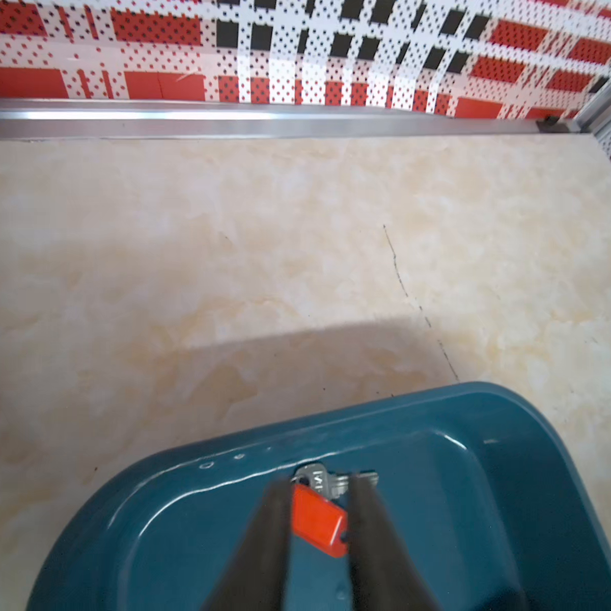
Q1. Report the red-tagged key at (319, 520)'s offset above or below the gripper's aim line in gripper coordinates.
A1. down: 9.8 centimetres

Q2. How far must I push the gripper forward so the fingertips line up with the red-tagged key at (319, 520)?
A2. 5.6 centimetres

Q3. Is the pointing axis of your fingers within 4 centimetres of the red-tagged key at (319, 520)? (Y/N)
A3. N

